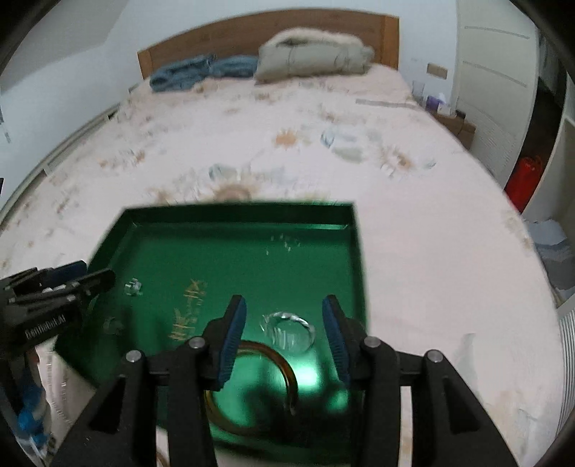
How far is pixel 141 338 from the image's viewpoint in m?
0.161

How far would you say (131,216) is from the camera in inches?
9.99

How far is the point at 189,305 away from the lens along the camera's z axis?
0.184 metres

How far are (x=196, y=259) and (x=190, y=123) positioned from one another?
0.526 m

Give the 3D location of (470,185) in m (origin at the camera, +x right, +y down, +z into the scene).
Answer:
(0.322, -0.097, 0.272)

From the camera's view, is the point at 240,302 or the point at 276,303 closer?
the point at 240,302

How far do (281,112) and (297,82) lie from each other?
17.31 inches

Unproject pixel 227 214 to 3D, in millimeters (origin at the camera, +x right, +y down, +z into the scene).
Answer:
(-63, -29, 236)

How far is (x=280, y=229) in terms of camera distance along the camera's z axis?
0.770 feet

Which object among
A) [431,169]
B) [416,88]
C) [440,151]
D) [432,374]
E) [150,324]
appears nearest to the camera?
[432,374]

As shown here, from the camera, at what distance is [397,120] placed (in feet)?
1.527

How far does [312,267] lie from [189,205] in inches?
5.98

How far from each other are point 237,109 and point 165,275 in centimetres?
57.3

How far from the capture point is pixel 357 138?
14.90 inches

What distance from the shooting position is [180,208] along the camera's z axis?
0.237 metres

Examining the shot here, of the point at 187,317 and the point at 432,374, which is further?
the point at 187,317

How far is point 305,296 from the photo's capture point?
18.2 cm

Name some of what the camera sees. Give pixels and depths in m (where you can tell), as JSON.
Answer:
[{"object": "blurred twisted silver bangle", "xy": [288, 332]}, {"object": "amber bangle", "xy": [252, 381]}, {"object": "tray", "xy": [237, 210], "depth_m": 0.231}]
